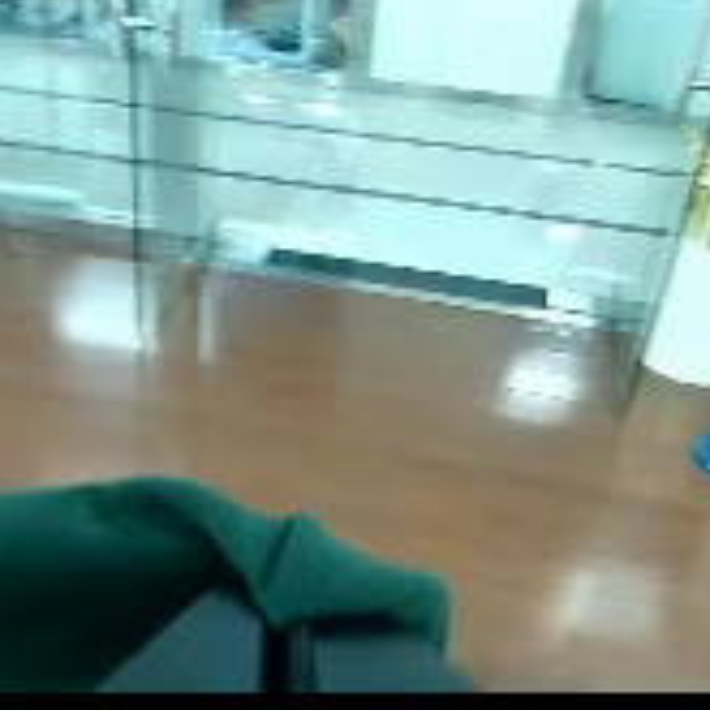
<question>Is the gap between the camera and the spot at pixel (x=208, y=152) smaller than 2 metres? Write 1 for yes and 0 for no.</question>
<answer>1</answer>
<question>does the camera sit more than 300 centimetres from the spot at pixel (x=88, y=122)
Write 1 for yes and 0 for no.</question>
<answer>0</answer>
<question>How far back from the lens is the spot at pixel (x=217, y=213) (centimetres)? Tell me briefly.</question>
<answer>The distance from the camera to the spot at pixel (x=217, y=213) is 123.6 centimetres.</answer>
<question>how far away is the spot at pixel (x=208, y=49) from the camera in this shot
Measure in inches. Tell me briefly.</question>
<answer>Measured from the camera, the spot at pixel (x=208, y=49) is 44.5 inches away.</answer>
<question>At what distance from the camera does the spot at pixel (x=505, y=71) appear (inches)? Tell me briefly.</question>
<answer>From where the picture was taken, the spot at pixel (x=505, y=71) is about 42.3 inches away.</answer>
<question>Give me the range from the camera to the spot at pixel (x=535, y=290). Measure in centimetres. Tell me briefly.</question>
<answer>In camera coordinates, the spot at pixel (x=535, y=290) has a depth of 118.8 centimetres.</answer>
